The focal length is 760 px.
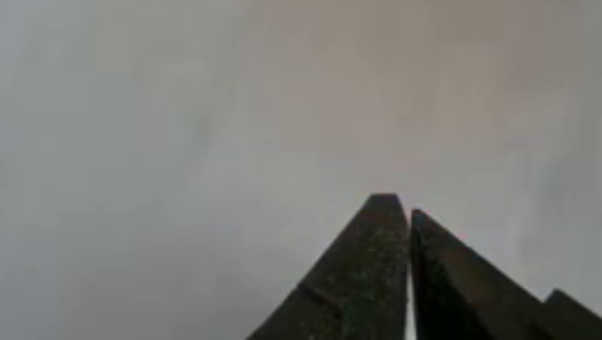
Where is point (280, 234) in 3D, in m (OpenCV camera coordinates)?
(-0.004, 0.012, 0.154)

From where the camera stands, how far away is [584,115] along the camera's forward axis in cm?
16.6

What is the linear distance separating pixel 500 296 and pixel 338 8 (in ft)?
0.350

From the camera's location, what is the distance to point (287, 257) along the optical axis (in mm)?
153

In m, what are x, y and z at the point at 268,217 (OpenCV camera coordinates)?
(-0.006, 0.009, 0.155)

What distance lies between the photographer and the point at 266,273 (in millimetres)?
152

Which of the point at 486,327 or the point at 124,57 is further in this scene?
the point at 124,57

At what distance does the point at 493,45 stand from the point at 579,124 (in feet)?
0.085

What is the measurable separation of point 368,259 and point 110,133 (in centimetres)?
8.8

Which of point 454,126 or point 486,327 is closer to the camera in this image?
point 486,327

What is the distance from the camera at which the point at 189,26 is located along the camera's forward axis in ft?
0.539

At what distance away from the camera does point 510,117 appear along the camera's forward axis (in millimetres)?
165

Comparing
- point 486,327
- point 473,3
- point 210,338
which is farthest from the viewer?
point 473,3

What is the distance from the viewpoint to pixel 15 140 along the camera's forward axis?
0.508ft

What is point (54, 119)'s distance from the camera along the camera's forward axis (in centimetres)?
15.7

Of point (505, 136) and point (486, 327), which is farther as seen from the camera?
point (505, 136)

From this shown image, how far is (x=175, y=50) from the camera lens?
0.163 m

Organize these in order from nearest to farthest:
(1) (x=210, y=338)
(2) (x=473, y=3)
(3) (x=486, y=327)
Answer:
(3) (x=486, y=327) → (1) (x=210, y=338) → (2) (x=473, y=3)

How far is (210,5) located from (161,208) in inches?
1.82

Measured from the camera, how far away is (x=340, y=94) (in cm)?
16.3

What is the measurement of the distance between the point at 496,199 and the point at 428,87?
0.028 metres

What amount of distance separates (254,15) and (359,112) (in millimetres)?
32

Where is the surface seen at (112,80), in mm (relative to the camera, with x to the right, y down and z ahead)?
(-40, -19, 160)
